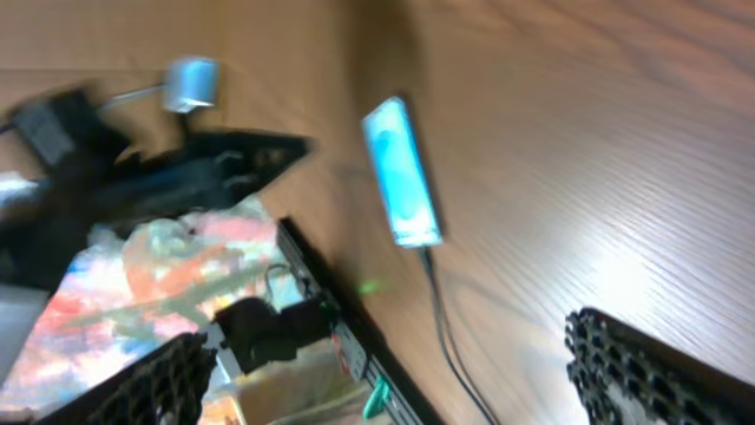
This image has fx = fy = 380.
In the approach direction, what's the distance between the fingertips and the phone at 386,124? [centimeters] No need to be exact.
31cm
sideways move needed to align with the phone at 386,124? [centimeters] No need to be exact.
right: 1cm
